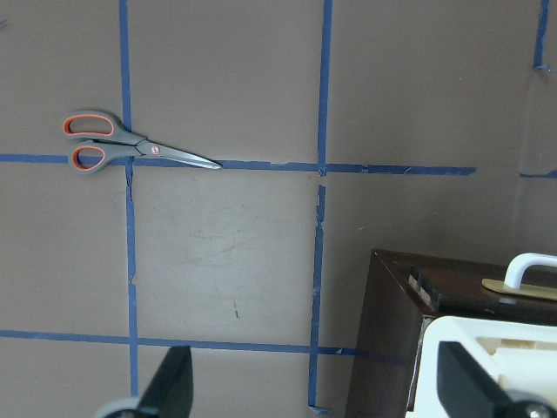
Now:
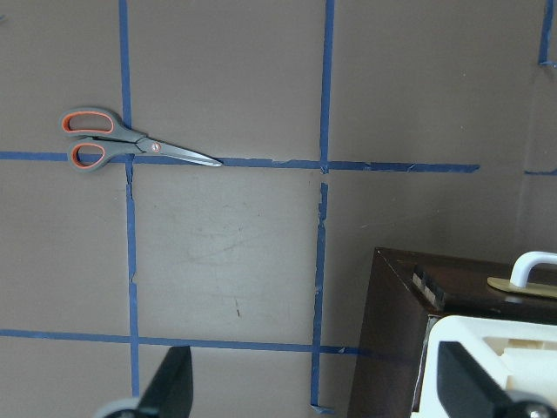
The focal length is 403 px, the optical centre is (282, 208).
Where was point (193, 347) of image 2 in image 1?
[193, 348]
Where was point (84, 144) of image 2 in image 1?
[85, 147]
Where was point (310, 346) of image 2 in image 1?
[308, 347]
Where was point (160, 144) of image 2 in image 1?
[160, 147]
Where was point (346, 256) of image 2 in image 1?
[344, 258]
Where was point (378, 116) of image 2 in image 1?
[375, 119]
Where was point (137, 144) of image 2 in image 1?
[136, 146]
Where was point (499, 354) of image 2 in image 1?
[491, 354]
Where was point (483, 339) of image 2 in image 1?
[476, 339]
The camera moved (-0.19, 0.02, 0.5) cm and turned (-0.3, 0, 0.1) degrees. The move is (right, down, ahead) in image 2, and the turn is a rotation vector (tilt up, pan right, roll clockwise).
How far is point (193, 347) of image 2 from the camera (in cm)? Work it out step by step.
Match in image 1: (193, 348)
Lens distortion: small
Without the rotation = (193, 348) rotated by (0.3, 0, -0.1) degrees = (193, 346)
Shift in y = 346 - 347 = -1 px, too small to triangulate
Estimated depth ≈ 53.0 cm
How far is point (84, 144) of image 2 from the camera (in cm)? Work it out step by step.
Match in image 1: (85, 147)
Lens distortion: small
Without the rotation = (85, 147) rotated by (0.3, 0, -0.1) degrees = (85, 145)
Shift in x = 85 - 84 = 1 px, too small to triangulate
Estimated depth ≈ 48.8 cm
